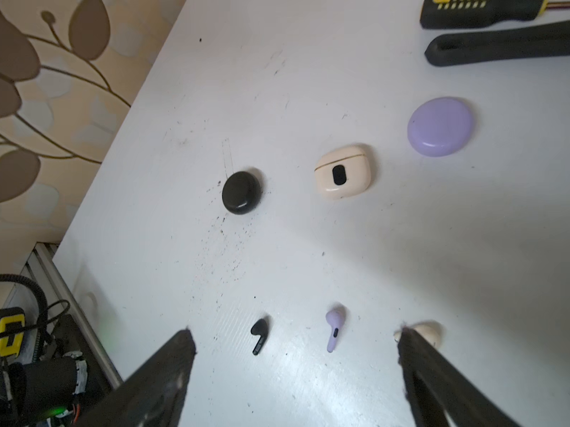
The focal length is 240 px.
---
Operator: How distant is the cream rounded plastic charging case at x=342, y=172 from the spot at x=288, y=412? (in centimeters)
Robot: 20.9
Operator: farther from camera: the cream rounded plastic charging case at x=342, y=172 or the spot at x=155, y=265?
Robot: spot at x=155, y=265
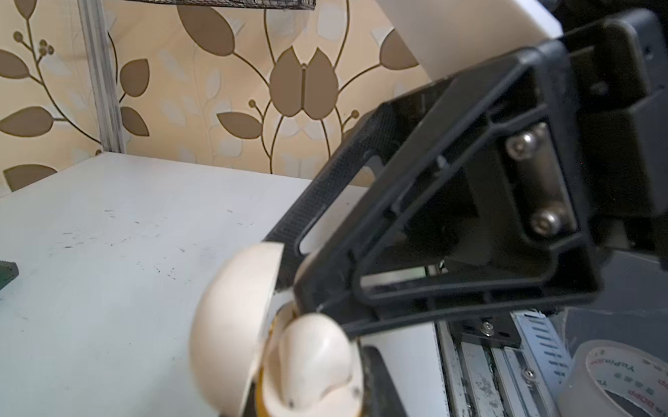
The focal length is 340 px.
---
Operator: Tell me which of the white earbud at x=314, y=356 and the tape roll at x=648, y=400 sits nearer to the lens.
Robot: white earbud
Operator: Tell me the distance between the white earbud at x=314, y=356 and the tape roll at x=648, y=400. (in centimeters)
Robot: 40.2
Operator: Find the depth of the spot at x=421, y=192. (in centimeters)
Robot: 8.8
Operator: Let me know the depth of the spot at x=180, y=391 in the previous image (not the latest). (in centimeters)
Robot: 8.8
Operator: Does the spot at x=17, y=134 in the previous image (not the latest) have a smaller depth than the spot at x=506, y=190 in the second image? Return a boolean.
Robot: false
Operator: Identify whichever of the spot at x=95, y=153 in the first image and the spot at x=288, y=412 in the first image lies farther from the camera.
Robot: spot at x=95, y=153 in the first image
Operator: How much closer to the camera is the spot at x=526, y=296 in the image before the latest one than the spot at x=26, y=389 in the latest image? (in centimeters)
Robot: 12.8
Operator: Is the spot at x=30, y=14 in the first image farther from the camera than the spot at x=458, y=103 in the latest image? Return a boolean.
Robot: true
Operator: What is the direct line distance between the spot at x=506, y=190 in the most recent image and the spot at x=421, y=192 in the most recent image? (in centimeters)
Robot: 2.7
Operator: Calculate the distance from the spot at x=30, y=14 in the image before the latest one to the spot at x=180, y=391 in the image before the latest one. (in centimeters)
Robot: 59.9
